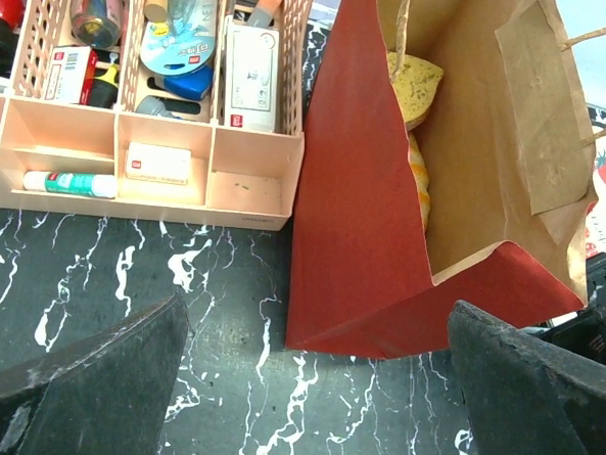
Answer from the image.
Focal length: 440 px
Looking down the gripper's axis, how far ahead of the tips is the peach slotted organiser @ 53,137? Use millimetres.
251 millimetres
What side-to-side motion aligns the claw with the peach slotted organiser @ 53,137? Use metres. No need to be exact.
0.24 metres left
